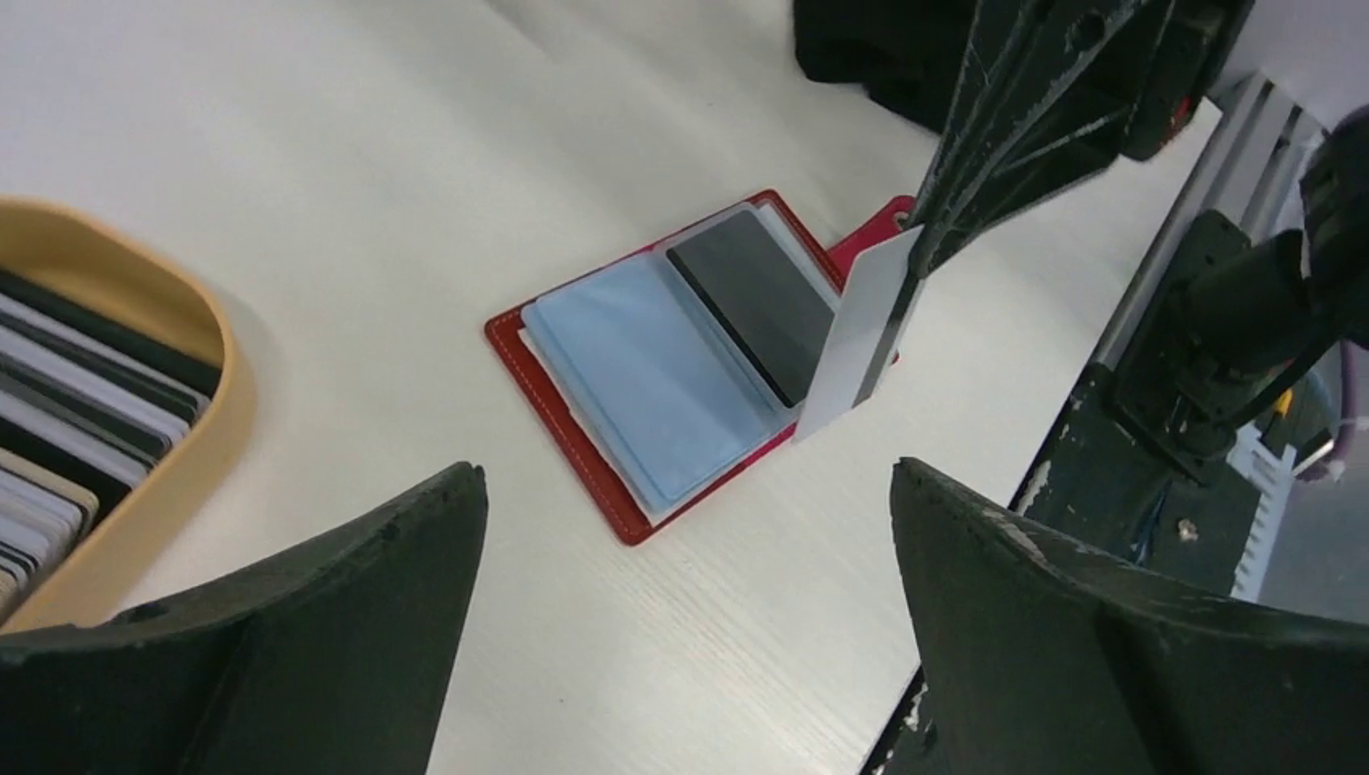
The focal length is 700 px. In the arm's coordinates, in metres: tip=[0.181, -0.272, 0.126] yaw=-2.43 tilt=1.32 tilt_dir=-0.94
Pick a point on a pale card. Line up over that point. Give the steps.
Pale card: pixel (856, 331)
Spot straight below the gripper: (594, 572)
Offset right in the picture ≈ 0.073 m
Offset up in the picture ≈ 0.071 m
Picture right, in the arm's axes = (cos(yaw), sin(yaw)) = (cos(-2.43), sin(-2.43)) = (-0.757, -0.653)
Picture up, in the arm's axes = (-sin(yaw), cos(yaw)) = (0.653, -0.757)
Move = offset right × picture right + offset up × picture up = 0.073 × (-0.757, -0.653) + 0.071 × (0.653, -0.757) = (-0.009, -0.101) m
Target = tip + move = (0.181, -0.272) + (-0.009, -0.101) = (0.172, -0.373) m
Length of the move = √((-0.009)² + (-0.101)²) = 0.101 m
Lined up already (within 0.02 m)? 0.101 ≥ 0.02, so no
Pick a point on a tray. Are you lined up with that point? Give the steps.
Tray: pixel (168, 469)
Spot straight below the gripper: (594, 572)
Offset right in the picture ≈ -0.126 m
Offset up in the picture ≈ 0.016 m
Picture right, in the arm's axes = (cos(yaw), sin(yaw)) = (cos(-2.43), sin(-2.43)) = (-0.757, -0.653)
Picture up, in the arm's axes = (-sin(yaw), cos(yaw)) = (0.653, -0.757)
Move = offset right × picture right + offset up × picture up = -0.126 × (-0.757, -0.653) + 0.016 × (0.653, -0.757) = (0.106, 0.070) m
Target = tip + move = (0.181, -0.272) + (0.106, 0.070) = (0.287, -0.202) m
Length of the move = √(0.106² + 0.070²) = 0.127 m
Lined up (within 0.02 m)? 0.127 ≥ 0.02, so no
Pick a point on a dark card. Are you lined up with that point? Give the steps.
Dark card: pixel (751, 297)
Spot straight below the gripper: (594, 572)
Offset right in the picture ≈ 0.061 m
Offset up in the picture ≈ 0.118 m
Picture right, in the arm's axes = (cos(yaw), sin(yaw)) = (cos(-2.43), sin(-2.43)) = (-0.757, -0.653)
Picture up, in the arm's axes = (-sin(yaw), cos(yaw)) = (0.653, -0.757)
Move = offset right × picture right + offset up × picture up = 0.061 × (-0.757, -0.653) + 0.118 × (0.653, -0.757) = (0.031, -0.129) m
Target = tip + move = (0.181, -0.272) + (0.031, -0.129) = (0.212, -0.401) m
Length of the move = √(0.031² + (-0.129)²) = 0.133 m
Lined up (within 0.02 m)? 0.133 ≥ 0.02, so no
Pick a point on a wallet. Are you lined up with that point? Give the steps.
Wallet: pixel (646, 372)
Spot straight below the gripper: (594, 572)
Offset right in the picture ≈ 0.015 m
Offset up in the picture ≈ 0.077 m
Picture right, in the arm's axes = (cos(yaw), sin(yaw)) = (cos(-2.43), sin(-2.43)) = (-0.757, -0.653)
Picture up, in the arm's axes = (-sin(yaw), cos(yaw)) = (0.653, -0.757)
Move = offset right × picture right + offset up × picture up = 0.015 × (-0.757, -0.653) + 0.077 × (0.653, -0.757) = (0.039, -0.068) m
Target = tip + move = (0.181, -0.272) + (0.039, -0.068) = (0.220, -0.340) m
Length of the move = √(0.039² + (-0.068)²) = 0.078 m
Lined up (within 0.02 m)? 0.078 ≥ 0.02, so no
